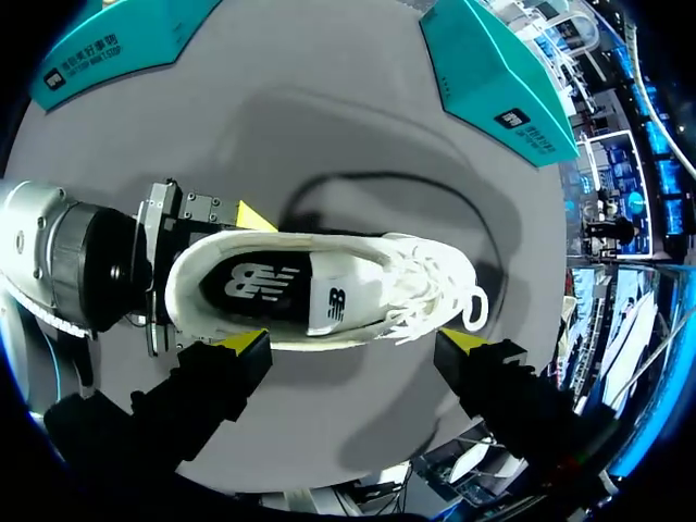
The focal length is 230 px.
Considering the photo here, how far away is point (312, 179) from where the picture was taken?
228mm

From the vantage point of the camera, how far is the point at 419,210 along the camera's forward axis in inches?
10.88

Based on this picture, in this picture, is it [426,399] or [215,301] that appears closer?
[215,301]

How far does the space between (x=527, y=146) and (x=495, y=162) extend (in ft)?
0.377

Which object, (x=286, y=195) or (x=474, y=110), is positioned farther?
(x=474, y=110)

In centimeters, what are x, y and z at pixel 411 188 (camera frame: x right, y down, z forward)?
(7.3, -7.7, 27.3)

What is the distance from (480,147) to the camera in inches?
13.07

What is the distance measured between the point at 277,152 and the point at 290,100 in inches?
2.81

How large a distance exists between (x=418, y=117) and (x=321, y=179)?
178 millimetres

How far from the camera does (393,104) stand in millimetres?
267

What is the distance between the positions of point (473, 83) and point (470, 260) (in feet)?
0.877

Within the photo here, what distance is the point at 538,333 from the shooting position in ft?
1.413

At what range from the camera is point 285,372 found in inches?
8.39

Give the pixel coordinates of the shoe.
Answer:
(327,295)

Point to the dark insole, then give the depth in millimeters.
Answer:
(256,285), 172 millimeters

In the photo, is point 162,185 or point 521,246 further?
point 521,246

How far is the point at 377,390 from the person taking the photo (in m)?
0.254

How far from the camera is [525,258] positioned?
38.4 cm

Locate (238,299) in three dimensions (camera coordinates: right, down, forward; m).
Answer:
(-0.091, 0.039, 0.166)
